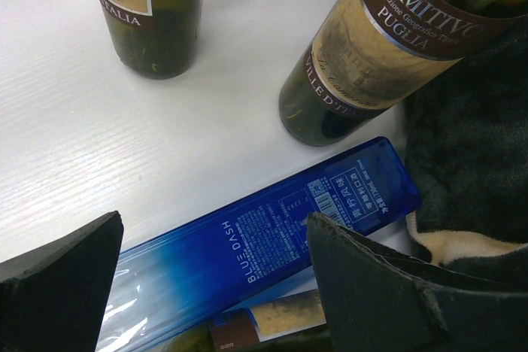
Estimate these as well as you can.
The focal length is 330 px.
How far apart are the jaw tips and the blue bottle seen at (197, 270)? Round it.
0.07 meters.
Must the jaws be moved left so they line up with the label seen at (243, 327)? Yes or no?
No.
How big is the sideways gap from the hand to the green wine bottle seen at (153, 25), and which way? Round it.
Left by 0.04 meters.
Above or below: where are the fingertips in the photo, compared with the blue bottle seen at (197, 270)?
Above.
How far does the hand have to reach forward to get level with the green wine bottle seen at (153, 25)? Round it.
0.14 meters.
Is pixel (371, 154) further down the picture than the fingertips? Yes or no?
No.
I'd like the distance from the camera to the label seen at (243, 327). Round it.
0.20 meters.
